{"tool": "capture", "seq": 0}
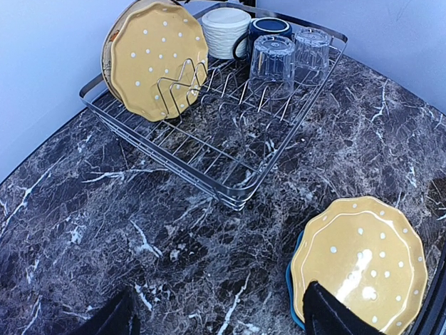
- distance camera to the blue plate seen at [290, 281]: 24.5 cm
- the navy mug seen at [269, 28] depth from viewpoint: 39.9 cm
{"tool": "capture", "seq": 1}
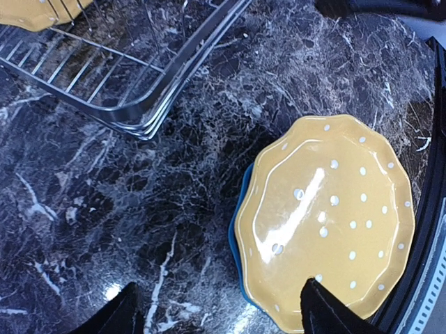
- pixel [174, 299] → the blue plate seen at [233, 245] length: 7.5 cm
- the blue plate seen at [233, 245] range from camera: 17.2 cm
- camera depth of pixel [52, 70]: 21.5 cm
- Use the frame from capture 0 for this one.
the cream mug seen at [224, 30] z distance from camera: 42.2 cm
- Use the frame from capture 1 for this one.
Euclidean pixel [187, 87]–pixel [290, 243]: 17.3 cm
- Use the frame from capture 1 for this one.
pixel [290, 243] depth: 17.8 cm
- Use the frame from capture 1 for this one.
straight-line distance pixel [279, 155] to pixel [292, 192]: 3.2 cm
